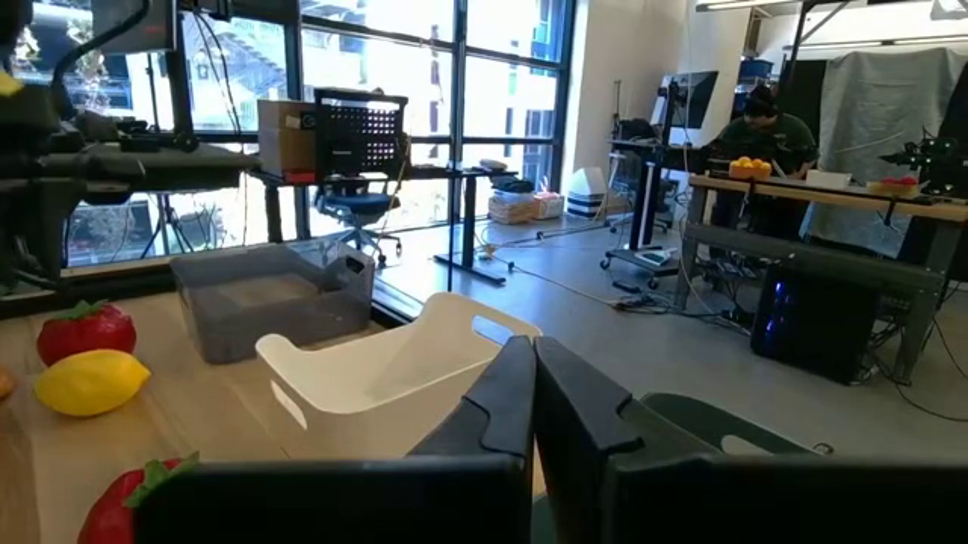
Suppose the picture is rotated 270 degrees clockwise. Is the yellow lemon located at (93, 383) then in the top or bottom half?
Bottom.
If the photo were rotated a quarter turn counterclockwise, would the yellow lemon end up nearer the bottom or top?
Bottom.
